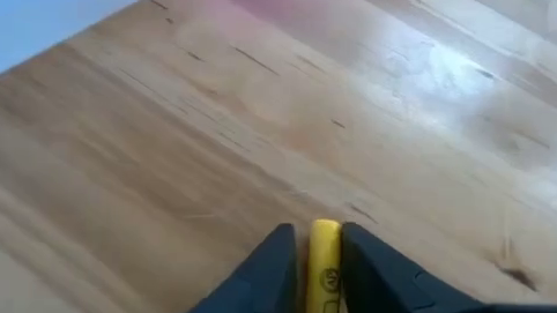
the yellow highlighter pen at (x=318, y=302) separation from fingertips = 2 cm
